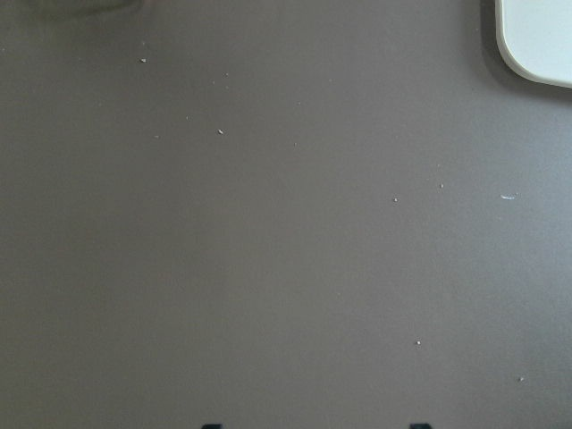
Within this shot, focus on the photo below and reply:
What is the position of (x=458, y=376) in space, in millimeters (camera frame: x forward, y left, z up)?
(276, -114, -106)

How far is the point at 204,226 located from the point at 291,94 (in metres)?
0.110

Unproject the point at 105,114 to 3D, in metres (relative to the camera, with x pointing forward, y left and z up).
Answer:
(0.264, 0.114, 0.065)

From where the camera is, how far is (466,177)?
0.302 metres

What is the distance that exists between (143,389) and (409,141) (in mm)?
238

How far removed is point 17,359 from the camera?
23.1cm

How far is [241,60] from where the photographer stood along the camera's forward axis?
28.7 cm

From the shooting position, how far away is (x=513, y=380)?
0.283 meters

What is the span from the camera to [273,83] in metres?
0.288

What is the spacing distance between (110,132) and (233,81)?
0.087 m

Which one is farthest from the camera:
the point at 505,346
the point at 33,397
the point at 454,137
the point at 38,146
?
the point at 454,137

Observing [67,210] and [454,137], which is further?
[454,137]

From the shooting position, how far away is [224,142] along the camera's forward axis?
0.274 m

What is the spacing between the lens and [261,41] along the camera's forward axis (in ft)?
0.958

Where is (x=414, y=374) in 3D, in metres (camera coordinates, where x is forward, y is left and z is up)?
(0.271, -0.083, -0.102)

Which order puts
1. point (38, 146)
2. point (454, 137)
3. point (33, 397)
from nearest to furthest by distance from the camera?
1. point (33, 397)
2. point (38, 146)
3. point (454, 137)

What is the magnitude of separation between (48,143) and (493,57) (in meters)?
0.326

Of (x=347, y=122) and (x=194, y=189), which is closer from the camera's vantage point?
(x=194, y=189)

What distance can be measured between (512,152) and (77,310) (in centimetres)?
31.8

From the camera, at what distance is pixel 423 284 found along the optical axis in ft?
0.926

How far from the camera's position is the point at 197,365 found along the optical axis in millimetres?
248

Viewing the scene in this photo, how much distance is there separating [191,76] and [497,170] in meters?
0.230

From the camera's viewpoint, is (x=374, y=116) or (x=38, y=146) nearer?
(x=38, y=146)
